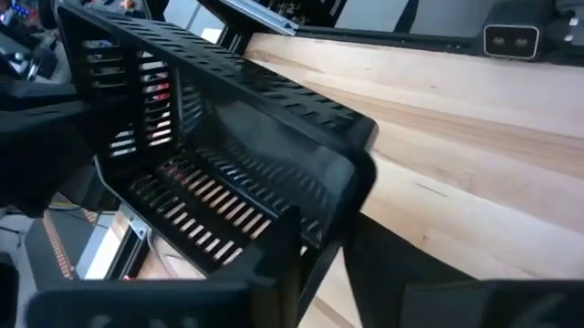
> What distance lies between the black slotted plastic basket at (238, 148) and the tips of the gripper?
8.1 centimetres
